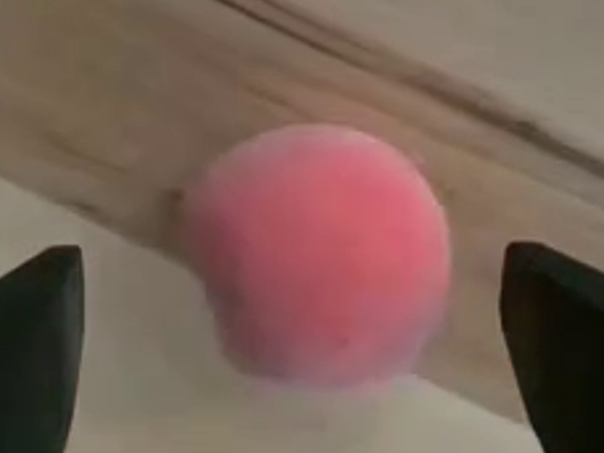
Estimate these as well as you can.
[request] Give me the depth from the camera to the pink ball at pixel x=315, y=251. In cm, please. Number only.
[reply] 11.8
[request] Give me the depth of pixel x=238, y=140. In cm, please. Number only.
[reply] 11.4
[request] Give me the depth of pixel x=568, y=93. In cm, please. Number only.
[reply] 11.3
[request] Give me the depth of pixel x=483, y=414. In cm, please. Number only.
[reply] 14.0
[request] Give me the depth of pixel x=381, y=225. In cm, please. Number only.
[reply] 11.8
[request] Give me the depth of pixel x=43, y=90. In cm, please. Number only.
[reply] 11.0
